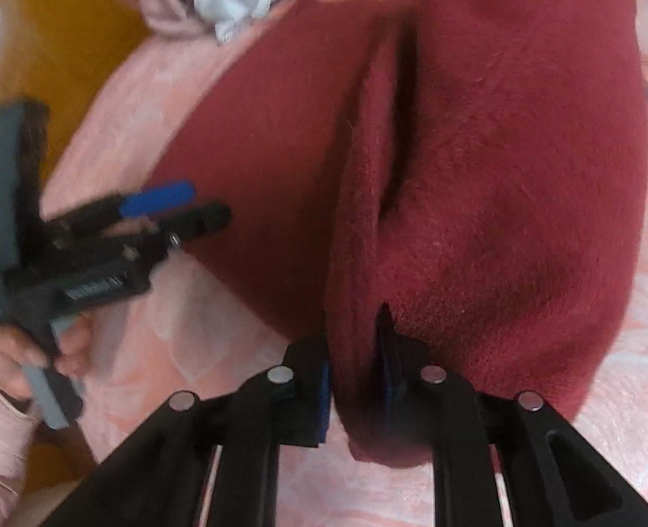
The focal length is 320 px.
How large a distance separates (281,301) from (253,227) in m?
0.050

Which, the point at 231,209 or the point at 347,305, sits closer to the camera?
the point at 347,305

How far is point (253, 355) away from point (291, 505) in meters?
0.098

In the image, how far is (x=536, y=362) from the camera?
0.091 metres

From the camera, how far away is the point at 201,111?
24.4cm

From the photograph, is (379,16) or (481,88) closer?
(481,88)

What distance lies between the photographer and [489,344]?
9.5cm

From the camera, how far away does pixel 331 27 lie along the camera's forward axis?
20.7 cm

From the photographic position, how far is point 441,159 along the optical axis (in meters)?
0.111

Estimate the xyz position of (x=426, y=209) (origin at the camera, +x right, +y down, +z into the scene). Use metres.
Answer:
(0.036, -0.019, 0.109)

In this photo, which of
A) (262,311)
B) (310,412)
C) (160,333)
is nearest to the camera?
(310,412)

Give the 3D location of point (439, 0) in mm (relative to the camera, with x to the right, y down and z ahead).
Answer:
(55, -131, 112)

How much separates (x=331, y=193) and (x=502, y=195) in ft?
0.285

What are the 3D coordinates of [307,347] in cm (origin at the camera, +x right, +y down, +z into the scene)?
(-0.5, 2.4, 8.9)

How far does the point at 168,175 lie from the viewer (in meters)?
0.240

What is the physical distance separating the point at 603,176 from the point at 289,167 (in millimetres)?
164

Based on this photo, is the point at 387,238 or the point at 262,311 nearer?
the point at 387,238

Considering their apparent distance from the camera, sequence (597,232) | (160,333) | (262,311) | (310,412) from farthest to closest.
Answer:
(160,333) → (262,311) → (597,232) → (310,412)

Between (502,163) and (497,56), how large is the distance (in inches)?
2.20

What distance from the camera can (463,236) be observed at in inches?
4.19

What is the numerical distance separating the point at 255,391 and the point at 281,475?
13.1cm

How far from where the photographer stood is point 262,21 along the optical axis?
320 millimetres

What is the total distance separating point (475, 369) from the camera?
0.313 feet
